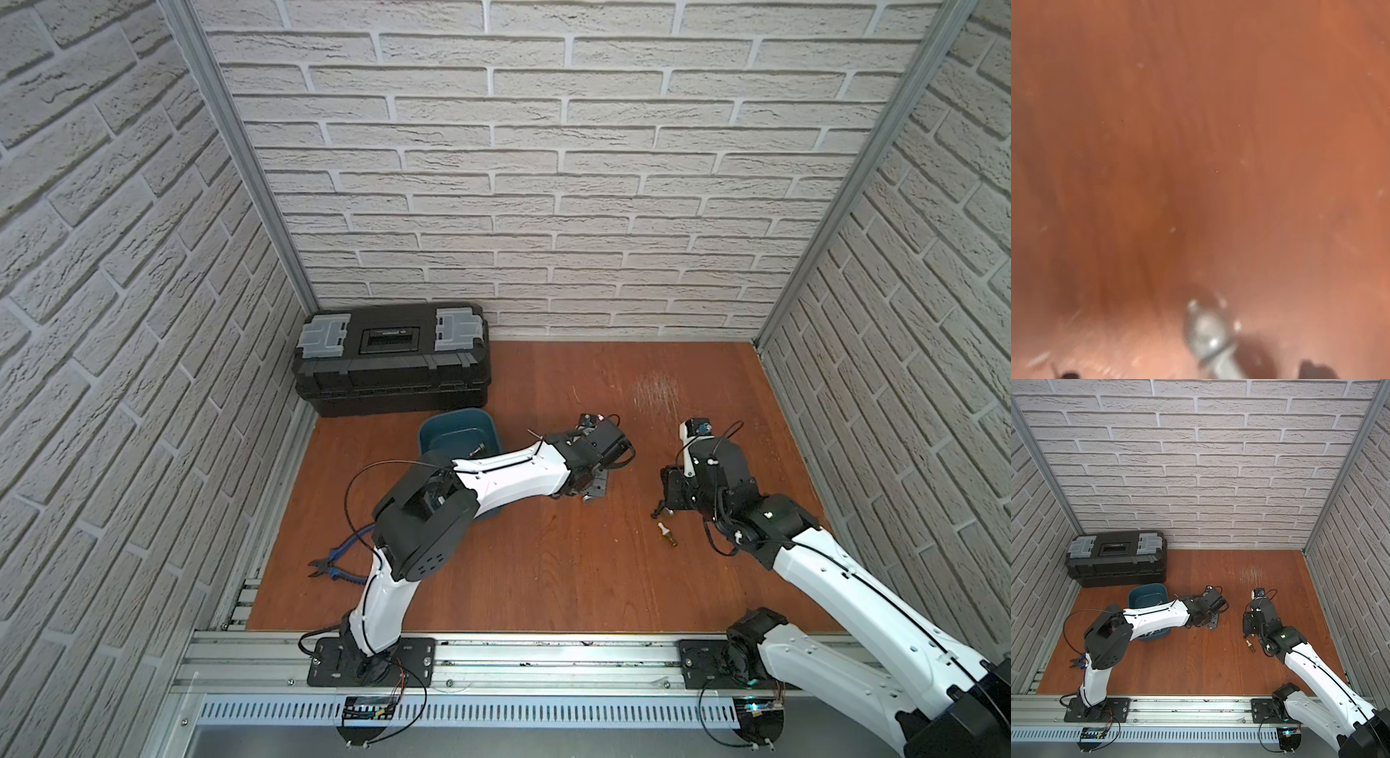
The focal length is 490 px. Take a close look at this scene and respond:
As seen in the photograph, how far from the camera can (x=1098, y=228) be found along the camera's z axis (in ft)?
0.477

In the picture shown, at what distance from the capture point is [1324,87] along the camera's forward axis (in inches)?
5.71

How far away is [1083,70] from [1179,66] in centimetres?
2.8

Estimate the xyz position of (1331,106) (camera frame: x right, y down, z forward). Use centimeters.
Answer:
(4.0, -2.4, 14.6)

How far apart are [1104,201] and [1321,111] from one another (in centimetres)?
7.0

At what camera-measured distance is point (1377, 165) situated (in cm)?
14.9

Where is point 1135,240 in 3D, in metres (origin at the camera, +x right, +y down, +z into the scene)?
(-0.019, 0.013, 0.147)

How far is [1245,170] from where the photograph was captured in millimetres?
146

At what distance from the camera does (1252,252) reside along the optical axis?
0.491ft

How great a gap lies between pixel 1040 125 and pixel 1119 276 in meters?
0.047

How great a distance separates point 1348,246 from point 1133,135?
0.236 ft

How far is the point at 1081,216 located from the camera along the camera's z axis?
0.474 ft

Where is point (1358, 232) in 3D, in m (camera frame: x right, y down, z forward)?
(0.048, 0.011, 0.151)

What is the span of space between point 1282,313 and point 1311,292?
0.010 m

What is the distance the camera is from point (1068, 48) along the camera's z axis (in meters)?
0.138

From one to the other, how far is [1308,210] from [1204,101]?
44mm

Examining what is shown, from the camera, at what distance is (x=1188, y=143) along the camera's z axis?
144mm

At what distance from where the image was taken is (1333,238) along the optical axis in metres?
0.151
